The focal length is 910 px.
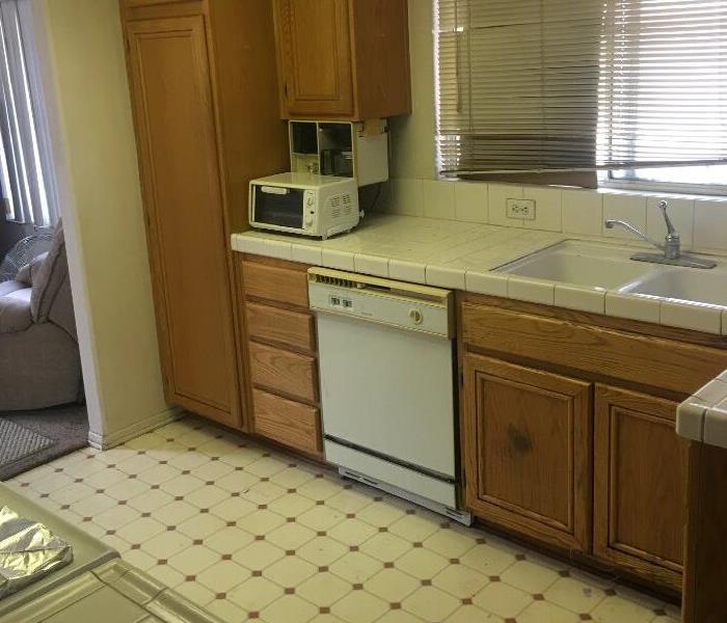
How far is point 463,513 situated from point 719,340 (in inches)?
45.0

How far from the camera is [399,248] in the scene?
125 inches

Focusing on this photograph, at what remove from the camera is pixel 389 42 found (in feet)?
11.4

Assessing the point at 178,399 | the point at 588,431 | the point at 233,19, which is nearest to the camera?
the point at 588,431

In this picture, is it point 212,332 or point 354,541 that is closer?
point 354,541

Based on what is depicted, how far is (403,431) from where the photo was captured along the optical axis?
3.18 meters

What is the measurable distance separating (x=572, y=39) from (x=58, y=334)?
2.61 meters

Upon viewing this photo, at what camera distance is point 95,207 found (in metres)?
3.71

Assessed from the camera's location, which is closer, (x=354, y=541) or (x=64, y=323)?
(x=354, y=541)

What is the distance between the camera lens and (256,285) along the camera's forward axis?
354cm

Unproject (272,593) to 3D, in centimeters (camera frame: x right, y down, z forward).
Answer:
(-28, 88, 285)

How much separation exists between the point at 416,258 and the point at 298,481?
3.50ft

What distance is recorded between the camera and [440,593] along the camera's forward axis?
2.80 m

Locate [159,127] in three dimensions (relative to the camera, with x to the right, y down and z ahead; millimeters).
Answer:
(-823, -744, 3689)

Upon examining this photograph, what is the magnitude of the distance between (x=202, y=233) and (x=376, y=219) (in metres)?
0.71

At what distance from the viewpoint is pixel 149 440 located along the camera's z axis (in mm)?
3977

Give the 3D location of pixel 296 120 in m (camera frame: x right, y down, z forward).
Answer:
(-0.26, -0.75, 3.61)

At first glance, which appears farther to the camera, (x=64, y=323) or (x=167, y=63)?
(x=64, y=323)

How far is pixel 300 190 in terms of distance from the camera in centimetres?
338

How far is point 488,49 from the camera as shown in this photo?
3.38 m

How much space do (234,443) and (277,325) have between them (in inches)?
26.6

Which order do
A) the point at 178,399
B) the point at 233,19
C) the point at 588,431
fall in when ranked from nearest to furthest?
1. the point at 588,431
2. the point at 233,19
3. the point at 178,399

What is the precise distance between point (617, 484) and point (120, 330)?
222cm
